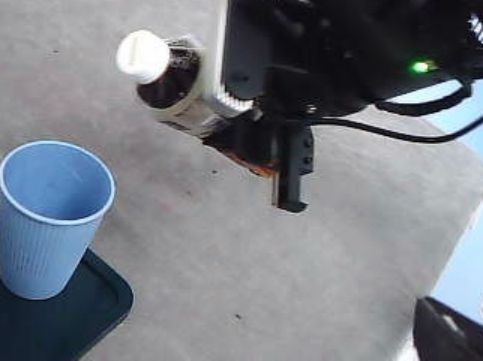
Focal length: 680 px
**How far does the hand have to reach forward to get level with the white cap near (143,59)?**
about 10.4 in

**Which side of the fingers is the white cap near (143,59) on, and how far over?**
left by 0.5 in

